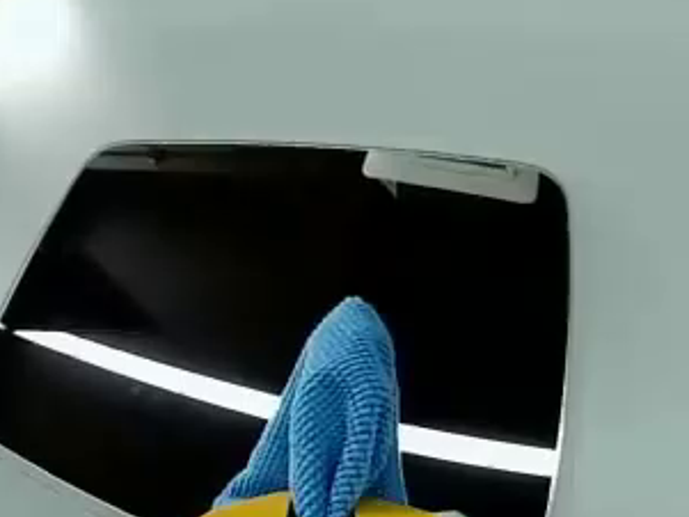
Prompt: how far away is the spot at (607, 69) from the camera in this shot
(in cm) Number only.
Response: 21.7

Prompt: how far away is the blue cleaning cloth located at (330, 415) from the camera in this shot
(in cm) Number only.
Response: 9.8

Prompt: how far away is the spot at (289, 348) from the camera in this shot
(in cm) Number only.
Response: 15.3

Prompt: how far away is the spot at (452, 26) from the camera in this shot
(in cm) Number only.
Response: 25.2

